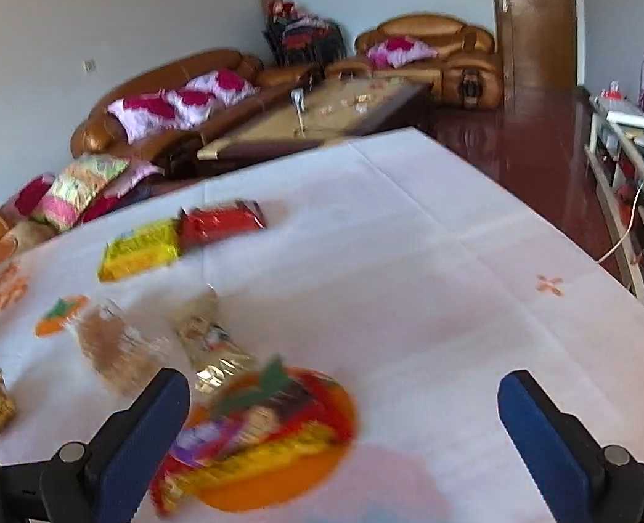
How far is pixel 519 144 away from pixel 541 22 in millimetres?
1914

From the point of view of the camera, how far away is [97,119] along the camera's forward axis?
214.8 cm

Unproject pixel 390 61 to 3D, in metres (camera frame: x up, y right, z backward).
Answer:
(1.721, 0.568, -2.897)

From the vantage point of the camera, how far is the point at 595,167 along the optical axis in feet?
5.082

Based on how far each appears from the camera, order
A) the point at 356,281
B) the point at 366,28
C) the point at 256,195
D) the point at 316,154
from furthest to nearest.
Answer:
the point at 366,28, the point at 316,154, the point at 256,195, the point at 356,281

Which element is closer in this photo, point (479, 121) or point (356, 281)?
point (356, 281)

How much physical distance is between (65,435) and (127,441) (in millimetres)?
168

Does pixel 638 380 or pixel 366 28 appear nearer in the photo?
pixel 638 380

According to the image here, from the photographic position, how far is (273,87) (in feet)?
9.753

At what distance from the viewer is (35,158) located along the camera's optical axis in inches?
78.52

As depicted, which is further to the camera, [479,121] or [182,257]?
[479,121]

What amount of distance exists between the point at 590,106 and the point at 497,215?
3661mm

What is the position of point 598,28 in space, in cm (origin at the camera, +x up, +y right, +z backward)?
(207.8, 239.6, -217.8)

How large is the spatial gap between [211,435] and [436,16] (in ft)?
12.777

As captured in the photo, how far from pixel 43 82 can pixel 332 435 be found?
2958 mm

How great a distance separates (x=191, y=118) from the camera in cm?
235.0

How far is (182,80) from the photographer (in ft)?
8.804

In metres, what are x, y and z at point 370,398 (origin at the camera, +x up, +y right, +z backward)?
(-0.065, 0.022, -0.170)

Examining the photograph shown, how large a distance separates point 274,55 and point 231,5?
2.658 ft

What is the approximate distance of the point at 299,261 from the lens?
268 millimetres

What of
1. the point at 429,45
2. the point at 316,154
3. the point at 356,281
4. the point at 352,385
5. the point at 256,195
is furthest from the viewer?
the point at 429,45

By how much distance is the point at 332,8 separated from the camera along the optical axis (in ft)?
11.542

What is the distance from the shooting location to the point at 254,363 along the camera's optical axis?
0.607 feet
